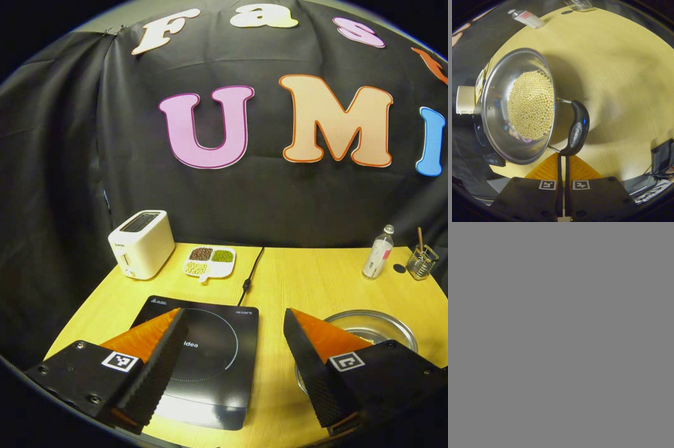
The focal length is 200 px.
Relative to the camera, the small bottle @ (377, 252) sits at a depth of 43 centimeters.
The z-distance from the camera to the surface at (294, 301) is 45 centimeters.
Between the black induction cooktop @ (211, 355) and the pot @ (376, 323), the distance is 34 centimeters.
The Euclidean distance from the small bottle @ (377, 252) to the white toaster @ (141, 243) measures 66 centimeters.
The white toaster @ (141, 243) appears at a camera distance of 51 centimeters.
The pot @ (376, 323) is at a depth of 27 centimeters.
